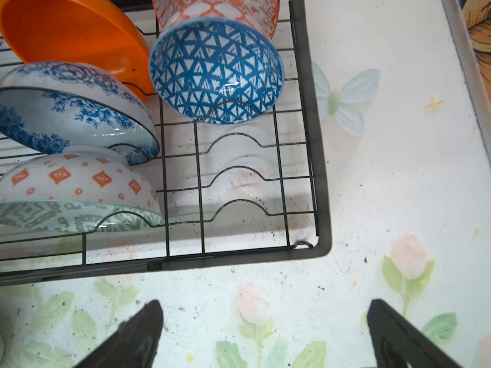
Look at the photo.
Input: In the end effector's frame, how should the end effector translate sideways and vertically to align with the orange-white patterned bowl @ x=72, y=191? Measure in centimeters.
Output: 12.6 centimeters left, 2.6 centimeters up
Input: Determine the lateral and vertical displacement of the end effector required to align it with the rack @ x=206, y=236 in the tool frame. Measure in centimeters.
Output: 6.7 centimeters left, 6.6 centimeters down
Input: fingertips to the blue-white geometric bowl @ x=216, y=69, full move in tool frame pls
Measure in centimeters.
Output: 4.7 centimeters left, 9.6 centimeters up, 18.3 centimeters forward
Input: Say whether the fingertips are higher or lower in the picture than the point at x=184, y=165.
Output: lower
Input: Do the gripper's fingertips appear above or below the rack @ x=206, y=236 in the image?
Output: below
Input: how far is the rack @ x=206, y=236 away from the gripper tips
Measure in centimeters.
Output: 16.6 centimeters
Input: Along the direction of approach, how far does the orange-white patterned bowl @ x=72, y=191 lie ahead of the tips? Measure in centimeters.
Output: 6.4 centimeters
